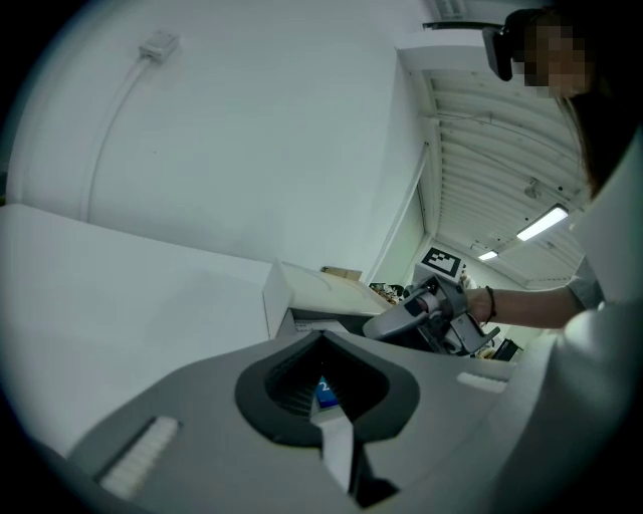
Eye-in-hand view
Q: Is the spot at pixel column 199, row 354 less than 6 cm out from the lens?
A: no
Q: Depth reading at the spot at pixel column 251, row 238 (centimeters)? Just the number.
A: 55.5
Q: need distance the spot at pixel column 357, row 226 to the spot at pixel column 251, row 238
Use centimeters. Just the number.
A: 72.8
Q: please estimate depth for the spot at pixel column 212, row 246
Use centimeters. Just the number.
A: 45.9
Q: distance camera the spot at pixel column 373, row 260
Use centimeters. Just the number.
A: 153.4
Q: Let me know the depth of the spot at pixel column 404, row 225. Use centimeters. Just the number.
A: 230.2
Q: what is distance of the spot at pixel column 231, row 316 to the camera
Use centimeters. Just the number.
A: 23.4
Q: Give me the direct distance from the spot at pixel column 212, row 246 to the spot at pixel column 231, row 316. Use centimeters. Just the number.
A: 34.3
